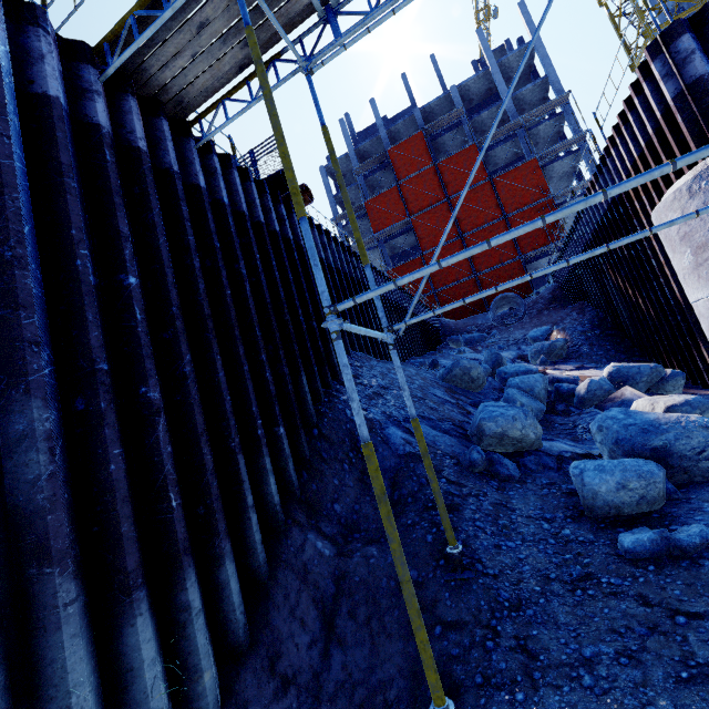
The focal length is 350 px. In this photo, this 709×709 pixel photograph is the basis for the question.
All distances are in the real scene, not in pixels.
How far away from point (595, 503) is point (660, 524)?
61 centimetres

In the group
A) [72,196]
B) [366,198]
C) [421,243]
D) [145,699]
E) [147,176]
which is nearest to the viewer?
[145,699]

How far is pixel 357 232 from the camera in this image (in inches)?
176

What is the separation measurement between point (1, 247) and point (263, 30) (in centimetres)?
435

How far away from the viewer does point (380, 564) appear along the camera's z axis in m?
4.24

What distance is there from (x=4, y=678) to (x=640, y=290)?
1513cm

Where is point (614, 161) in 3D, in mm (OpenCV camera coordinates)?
(7380, -5491, 10070)

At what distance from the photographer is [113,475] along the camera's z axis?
10.2ft

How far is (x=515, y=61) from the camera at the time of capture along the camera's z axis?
115 feet

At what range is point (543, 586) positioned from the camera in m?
3.46

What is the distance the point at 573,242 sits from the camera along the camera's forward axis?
16.2m

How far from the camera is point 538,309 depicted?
22188mm

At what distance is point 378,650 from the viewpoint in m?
3.56

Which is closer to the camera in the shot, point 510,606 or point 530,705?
point 530,705

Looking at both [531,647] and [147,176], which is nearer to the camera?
[531,647]

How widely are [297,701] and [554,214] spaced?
15.4ft

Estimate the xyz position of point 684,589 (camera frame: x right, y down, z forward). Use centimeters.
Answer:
(273, 195, 293)

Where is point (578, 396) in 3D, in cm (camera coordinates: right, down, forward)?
(577, 107, 912)

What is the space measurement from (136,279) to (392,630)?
15.2 ft

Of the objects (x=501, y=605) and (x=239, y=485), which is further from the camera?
(x=239, y=485)

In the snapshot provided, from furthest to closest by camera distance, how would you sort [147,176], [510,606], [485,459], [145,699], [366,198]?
1. [366,198]
2. [485,459]
3. [147,176]
4. [510,606]
5. [145,699]

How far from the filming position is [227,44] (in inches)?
194

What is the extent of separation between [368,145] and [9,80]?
4312 centimetres
